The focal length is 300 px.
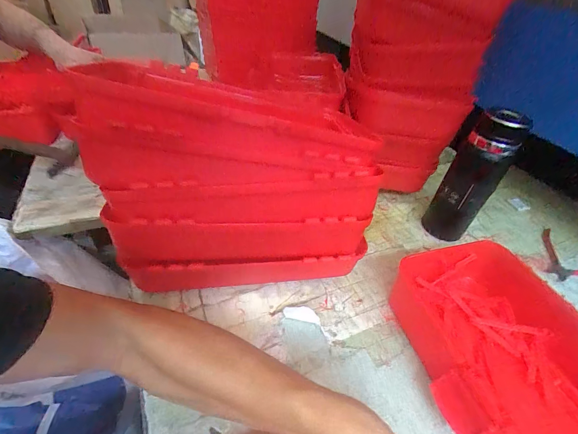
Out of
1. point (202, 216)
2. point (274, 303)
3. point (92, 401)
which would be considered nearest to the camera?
point (202, 216)

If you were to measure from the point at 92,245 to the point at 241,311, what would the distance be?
1.269ft

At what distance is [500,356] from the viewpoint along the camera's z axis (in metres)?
0.393

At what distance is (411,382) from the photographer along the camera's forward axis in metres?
0.378

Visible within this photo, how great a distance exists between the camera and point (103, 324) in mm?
248

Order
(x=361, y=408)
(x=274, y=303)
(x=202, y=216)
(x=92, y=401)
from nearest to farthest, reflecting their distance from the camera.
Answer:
1. (x=361, y=408)
2. (x=202, y=216)
3. (x=274, y=303)
4. (x=92, y=401)

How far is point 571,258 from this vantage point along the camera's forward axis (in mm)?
576

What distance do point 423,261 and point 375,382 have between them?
0.187m

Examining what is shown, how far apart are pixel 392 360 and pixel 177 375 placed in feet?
0.928

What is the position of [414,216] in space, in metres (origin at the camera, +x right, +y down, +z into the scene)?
(0.268, 0.000, 0.631)

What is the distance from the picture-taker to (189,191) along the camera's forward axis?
1.095 ft

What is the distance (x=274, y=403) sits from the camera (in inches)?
9.43

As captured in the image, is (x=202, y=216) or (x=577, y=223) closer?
(x=202, y=216)

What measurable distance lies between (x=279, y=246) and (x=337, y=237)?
7.9 cm

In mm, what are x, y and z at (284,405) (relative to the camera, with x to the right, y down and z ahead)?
(-3, 152, 238)

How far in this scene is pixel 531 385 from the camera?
0.377m

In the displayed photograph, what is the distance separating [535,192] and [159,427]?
0.880 metres

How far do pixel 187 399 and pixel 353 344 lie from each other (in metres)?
0.232

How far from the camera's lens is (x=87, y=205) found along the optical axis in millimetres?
556

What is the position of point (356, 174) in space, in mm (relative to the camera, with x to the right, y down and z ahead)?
(83, -53, 363)

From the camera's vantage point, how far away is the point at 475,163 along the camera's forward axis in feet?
1.589

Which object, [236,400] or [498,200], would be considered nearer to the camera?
[236,400]

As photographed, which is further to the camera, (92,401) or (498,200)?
(498,200)
